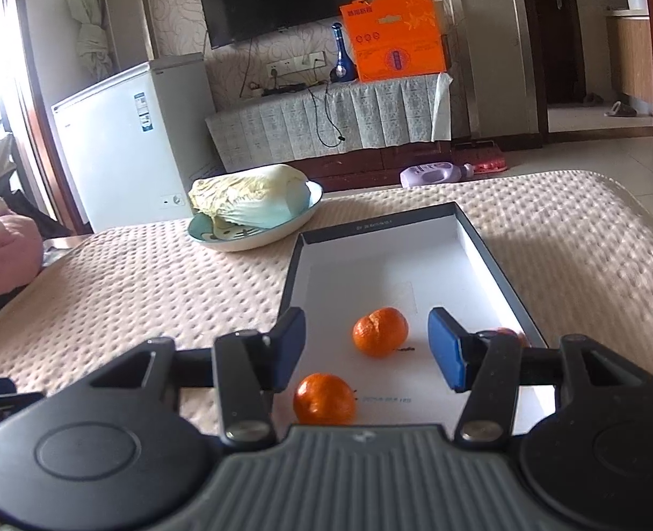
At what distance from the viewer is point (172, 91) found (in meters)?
1.772

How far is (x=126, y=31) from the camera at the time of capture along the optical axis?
6.854ft

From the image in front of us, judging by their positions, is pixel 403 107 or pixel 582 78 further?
pixel 582 78

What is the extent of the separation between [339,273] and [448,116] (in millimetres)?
1444

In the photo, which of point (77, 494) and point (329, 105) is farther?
point (329, 105)

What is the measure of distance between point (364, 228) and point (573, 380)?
0.363 m

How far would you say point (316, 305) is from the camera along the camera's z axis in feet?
1.230

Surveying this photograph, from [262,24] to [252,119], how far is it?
59.5 centimetres

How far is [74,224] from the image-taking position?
2.189 metres

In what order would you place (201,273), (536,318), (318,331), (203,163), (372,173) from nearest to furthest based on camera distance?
(536,318) → (318,331) → (201,273) → (372,173) → (203,163)

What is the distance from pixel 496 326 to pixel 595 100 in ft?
11.072

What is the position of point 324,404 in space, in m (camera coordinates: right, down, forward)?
(-0.002, 0.083, 0.229)

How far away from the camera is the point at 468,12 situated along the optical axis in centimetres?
164.1

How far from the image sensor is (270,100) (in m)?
1.832

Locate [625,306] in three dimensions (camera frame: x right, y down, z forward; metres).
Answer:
(0.239, 0.041, 0.256)

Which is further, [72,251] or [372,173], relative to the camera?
[372,173]

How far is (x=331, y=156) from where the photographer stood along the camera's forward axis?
1.853 metres

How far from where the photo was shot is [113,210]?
2.076 metres

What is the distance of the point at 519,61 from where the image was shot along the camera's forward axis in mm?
1707

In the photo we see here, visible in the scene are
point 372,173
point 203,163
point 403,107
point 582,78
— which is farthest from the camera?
point 582,78

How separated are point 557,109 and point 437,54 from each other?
5.508 ft

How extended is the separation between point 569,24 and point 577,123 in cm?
110.7

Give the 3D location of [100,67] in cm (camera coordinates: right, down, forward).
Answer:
(-158.9, -127.1, 215.5)
